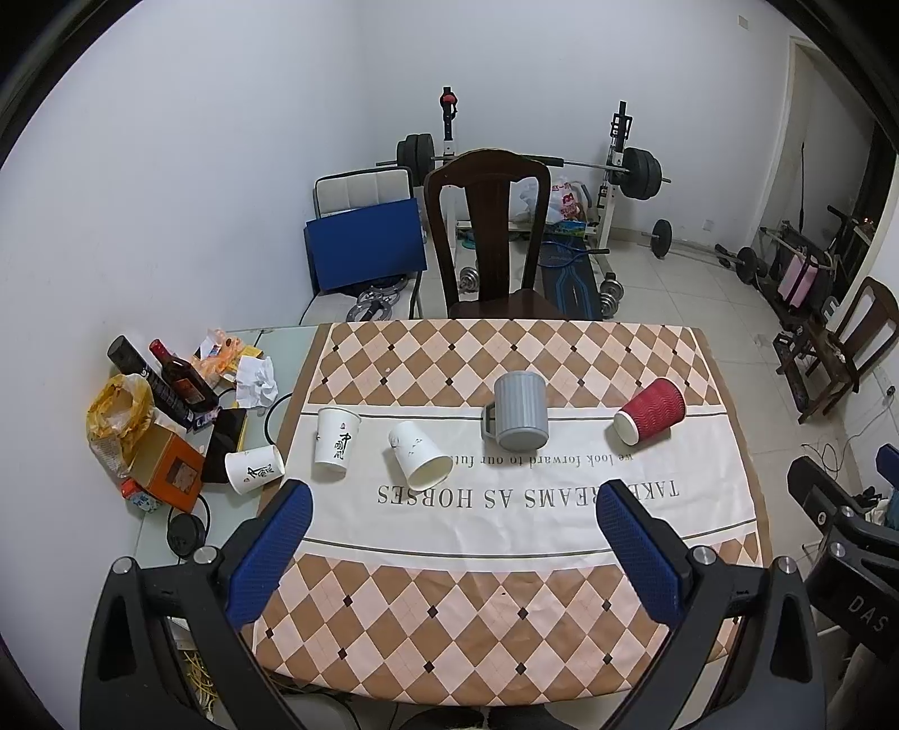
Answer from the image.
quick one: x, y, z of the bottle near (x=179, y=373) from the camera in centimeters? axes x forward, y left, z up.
51.6, 52.8, 1.4

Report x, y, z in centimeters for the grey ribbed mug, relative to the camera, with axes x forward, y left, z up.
48.1, -9.6, -5.5

